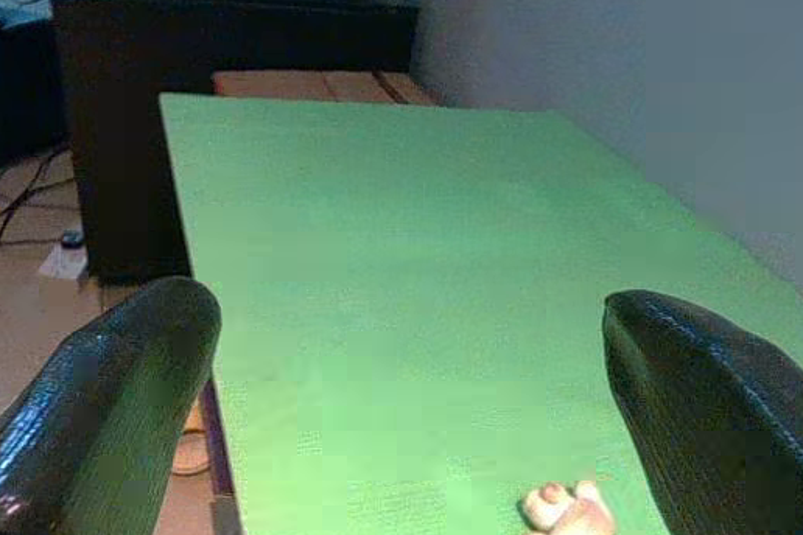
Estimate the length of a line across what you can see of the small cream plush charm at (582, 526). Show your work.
Physical span ~ 3.7 cm
Edge pixels: (527, 520), (614, 530)
Span in the image = sqrt((614 - 527)**2 + (530 - 520)**2) = 88 px
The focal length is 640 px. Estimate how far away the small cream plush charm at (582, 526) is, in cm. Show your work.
Distance = focal length * physical span / span in the image = 640 * 3.7 / 88 = 26.9 cm
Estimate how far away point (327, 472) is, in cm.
29.7
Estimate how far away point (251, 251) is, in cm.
42.5
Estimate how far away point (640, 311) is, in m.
0.092
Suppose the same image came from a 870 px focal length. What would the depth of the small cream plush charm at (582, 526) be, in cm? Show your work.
Distance = focal length * physical span / span in the image = 870 * 3.7 / 88 = 36.6 cm
